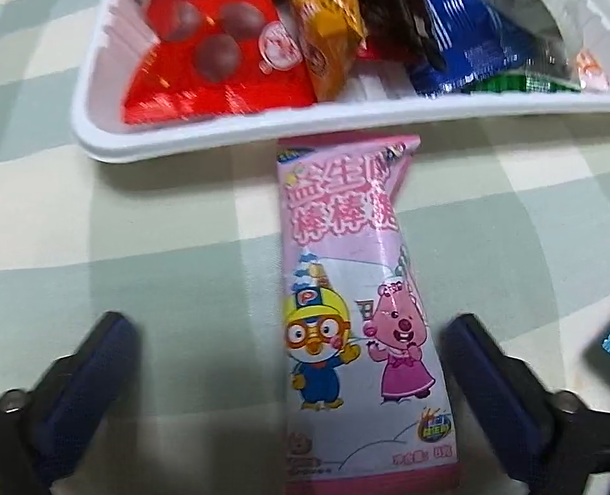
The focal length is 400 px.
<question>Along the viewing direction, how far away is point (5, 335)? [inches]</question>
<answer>about 4.5 in</answer>
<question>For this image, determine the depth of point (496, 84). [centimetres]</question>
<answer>about 14.9 cm</answer>
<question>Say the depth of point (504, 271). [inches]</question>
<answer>about 5.1 in</answer>
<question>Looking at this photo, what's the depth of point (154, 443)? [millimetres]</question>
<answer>about 107 mm</answer>
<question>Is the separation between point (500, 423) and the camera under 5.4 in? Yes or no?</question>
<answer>yes</answer>
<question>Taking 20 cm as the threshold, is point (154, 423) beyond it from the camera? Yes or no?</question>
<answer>no</answer>
